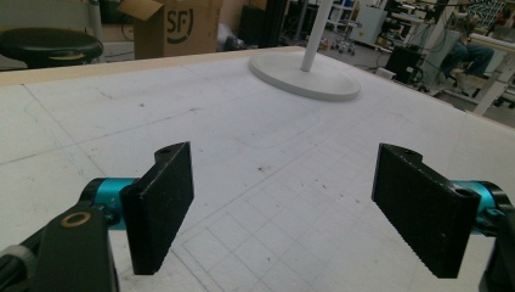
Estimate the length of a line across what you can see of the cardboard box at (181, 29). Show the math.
True size: about 57.9 cm
Opposite edges: (134, 29), (216, 29)
Size in the image = 216 - 134 = 82 px
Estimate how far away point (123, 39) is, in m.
2.38
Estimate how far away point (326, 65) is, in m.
0.57
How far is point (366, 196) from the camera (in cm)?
23.7
